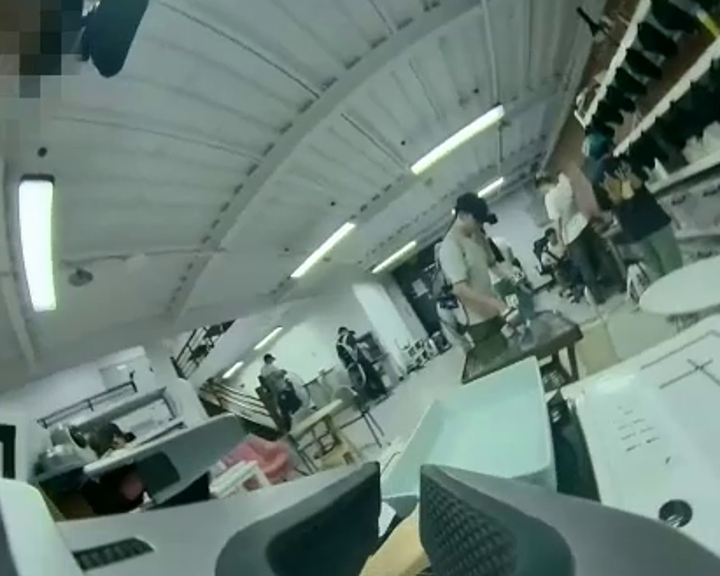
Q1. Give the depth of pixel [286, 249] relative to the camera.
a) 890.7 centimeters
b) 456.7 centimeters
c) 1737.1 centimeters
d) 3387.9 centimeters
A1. b

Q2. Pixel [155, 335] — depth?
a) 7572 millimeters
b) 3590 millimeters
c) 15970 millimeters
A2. b

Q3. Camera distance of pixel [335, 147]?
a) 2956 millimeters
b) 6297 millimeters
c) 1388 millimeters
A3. a

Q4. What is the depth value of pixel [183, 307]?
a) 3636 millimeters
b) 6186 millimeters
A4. a

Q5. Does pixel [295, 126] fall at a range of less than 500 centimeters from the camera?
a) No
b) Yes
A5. b

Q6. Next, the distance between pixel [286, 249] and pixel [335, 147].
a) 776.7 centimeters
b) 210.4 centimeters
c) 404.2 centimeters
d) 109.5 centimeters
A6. b

